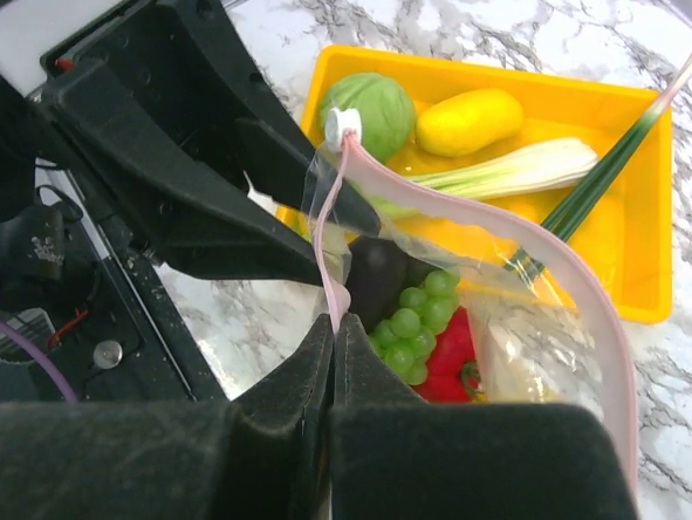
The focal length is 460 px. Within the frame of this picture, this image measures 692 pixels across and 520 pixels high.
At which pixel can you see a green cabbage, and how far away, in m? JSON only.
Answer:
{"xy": [374, 109], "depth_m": 0.447}

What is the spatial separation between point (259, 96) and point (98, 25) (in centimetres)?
6.2

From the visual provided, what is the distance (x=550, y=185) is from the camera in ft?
1.530

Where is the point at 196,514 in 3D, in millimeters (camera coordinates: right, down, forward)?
(-11, 18, 33)

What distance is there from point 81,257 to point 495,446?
0.533m

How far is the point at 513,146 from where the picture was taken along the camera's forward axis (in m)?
0.518

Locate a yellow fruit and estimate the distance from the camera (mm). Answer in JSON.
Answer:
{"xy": [467, 121], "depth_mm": 474}

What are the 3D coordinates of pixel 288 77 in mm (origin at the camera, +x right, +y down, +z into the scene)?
(-70, -223, 567)

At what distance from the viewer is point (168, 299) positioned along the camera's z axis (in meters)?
0.493

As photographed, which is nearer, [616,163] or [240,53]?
[240,53]

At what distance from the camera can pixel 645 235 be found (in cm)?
44.1

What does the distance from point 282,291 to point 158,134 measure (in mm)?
329

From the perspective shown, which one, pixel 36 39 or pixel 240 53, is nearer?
pixel 36 39

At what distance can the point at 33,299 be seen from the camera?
16.03 inches

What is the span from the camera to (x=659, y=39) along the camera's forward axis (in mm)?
558

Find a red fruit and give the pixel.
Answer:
(452,355)

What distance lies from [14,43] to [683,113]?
0.637m

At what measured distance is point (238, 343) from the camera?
18.62 inches

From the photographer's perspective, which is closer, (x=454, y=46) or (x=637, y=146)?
(x=637, y=146)

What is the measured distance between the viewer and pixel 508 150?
1.696ft
